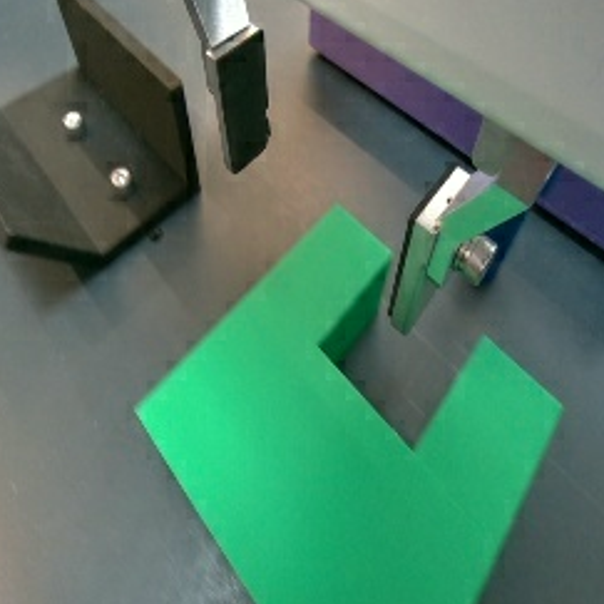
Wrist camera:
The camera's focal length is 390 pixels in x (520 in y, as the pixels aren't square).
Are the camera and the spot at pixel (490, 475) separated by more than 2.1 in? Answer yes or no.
Yes.
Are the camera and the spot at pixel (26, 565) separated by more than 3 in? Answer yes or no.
Yes.
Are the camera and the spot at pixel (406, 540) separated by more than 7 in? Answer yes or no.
No.
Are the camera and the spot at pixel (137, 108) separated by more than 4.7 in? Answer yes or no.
Yes.
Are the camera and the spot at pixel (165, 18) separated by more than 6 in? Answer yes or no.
Yes.
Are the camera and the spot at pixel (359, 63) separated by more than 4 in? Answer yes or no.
Yes.
